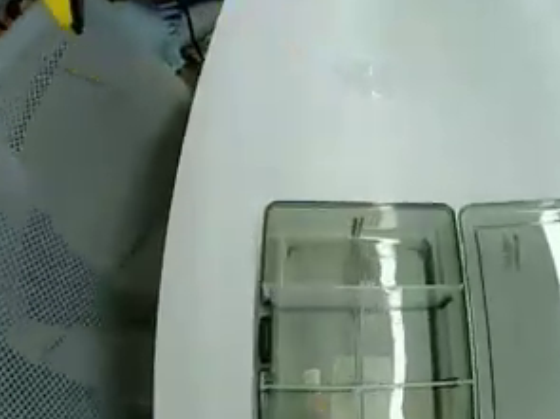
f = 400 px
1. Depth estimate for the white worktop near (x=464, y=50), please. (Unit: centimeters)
36.5
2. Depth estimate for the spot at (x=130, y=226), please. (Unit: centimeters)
30.7
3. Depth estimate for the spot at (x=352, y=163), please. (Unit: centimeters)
30.5
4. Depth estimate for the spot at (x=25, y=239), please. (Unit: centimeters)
23.1
